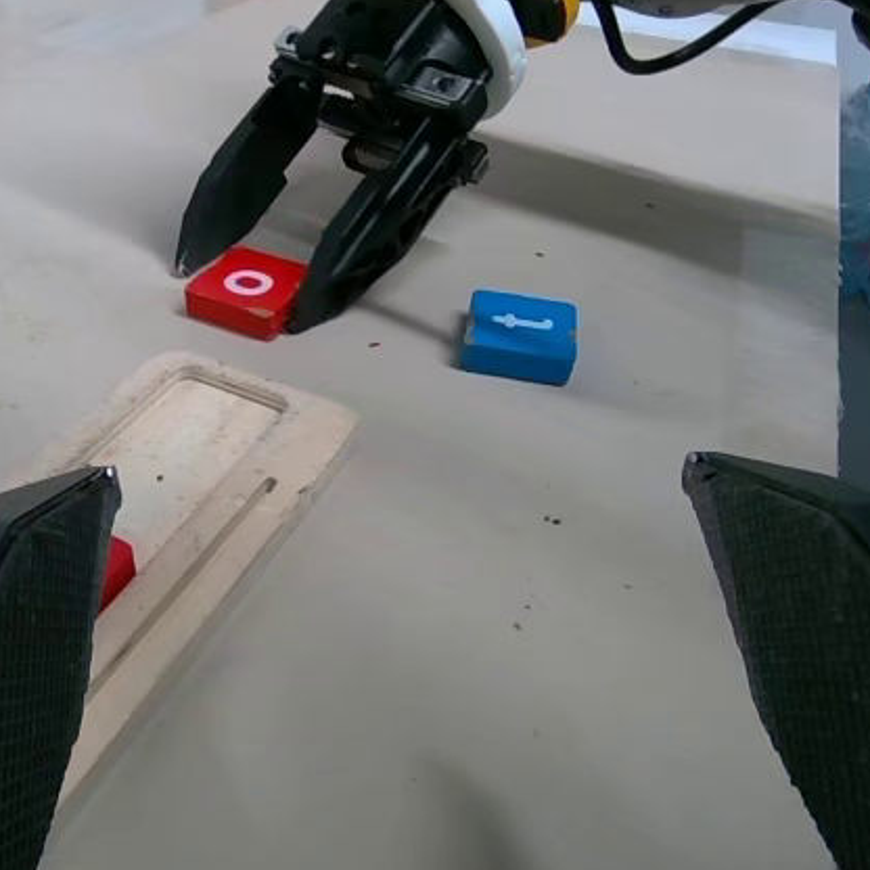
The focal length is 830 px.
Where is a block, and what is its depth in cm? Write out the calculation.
Position in the image: (521, 337)
Edge pixels: (467, 328), (576, 346)
Size in pixels = √((576 − 467)² + (346 − 328)²) = 110 px
Physical size ≈ 3.1 cm
Depth = focal length × physical size / size in pixels = 830 × 3.1 / 110 = 23.4 cm
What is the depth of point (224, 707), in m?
0.15
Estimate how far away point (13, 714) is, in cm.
7.0
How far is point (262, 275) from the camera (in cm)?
25.0
